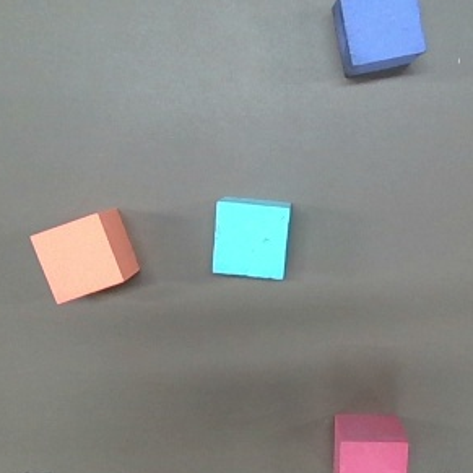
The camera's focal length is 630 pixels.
Q1. If a gradient fades the image to black at its bottom edge, which of the blue block at (377, 15) or the resting block at (85, 254) would be dimmed more?
(A) the blue block
(B) the resting block
A1. (B) the resting block

Q2. If paper is unrolled rightward across the image from beyond both, which of the blue block at (377, 15) or the resting block at (85, 254) vanishes under it second?
(A) the resting block
(B) the blue block
A2. (B) the blue block

Q3. Turning the picture a quarter turn clockwise, is the resting block at (85, 254) then below or above the blue block at (377, 15)?
(A) above
(B) below
A3. (A) above

Q4. If y coordinates were measured upward from the bottom edge of the photo, which of the blue block at (377, 15) or the resting block at (85, 254) would have the smaller y?
(A) the resting block
(B) the blue block
A4. (A) the resting block

